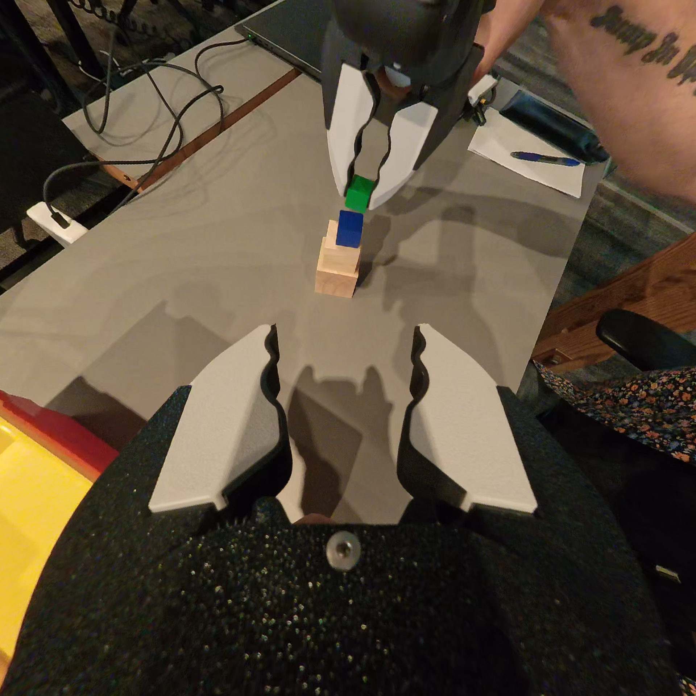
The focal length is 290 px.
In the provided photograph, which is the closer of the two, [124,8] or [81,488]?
[81,488]

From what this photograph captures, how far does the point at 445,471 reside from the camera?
0.065 meters

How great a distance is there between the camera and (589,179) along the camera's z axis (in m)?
0.558

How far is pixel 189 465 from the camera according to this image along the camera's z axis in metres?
0.066

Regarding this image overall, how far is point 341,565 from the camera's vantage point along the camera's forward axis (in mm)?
51

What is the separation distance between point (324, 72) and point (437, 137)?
0.281 ft

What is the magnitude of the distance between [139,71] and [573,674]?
2.385 m

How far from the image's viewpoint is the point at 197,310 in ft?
1.187

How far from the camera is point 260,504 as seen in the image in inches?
2.29

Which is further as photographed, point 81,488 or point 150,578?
point 81,488

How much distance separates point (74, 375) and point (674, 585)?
24.39 inches

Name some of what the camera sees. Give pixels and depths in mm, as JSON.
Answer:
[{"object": "blue cube", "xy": [349, 228], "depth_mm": 295}, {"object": "bench", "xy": [226, 244], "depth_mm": 399}]

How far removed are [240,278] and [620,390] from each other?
1.741ft

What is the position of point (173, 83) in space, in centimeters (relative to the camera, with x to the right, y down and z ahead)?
(-29.3, -44.3, 49.0)

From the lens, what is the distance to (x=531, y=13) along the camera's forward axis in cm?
19.1

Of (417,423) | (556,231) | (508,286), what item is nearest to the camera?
(417,423)

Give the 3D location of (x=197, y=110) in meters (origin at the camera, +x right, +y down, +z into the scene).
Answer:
(-0.246, -0.389, 0.477)

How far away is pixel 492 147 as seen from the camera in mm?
548
